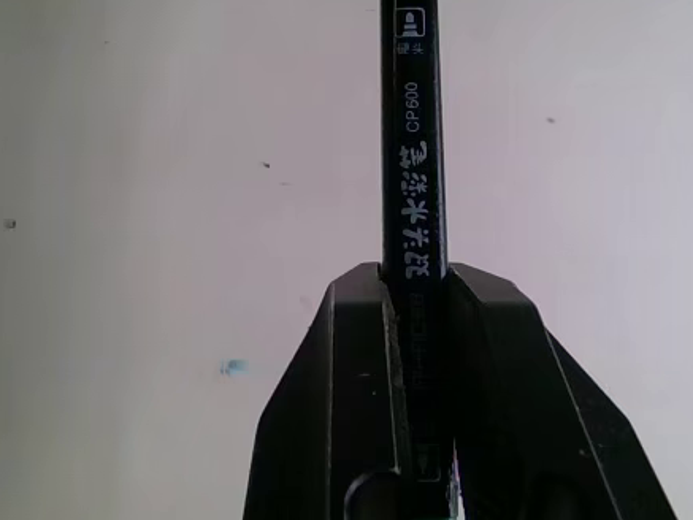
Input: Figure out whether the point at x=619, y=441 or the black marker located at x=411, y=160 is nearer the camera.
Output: The point at x=619, y=441
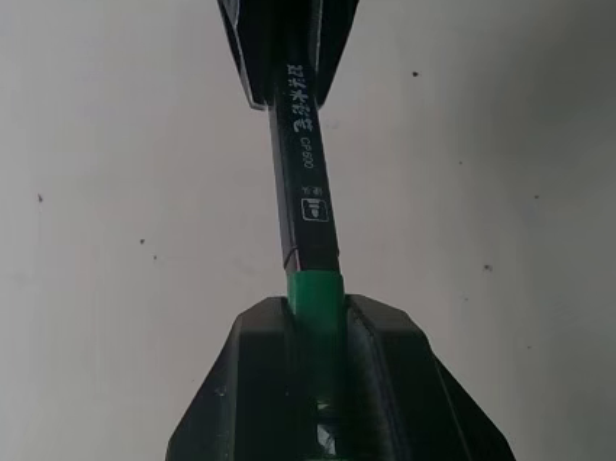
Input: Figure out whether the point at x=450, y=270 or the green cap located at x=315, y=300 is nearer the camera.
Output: The green cap located at x=315, y=300
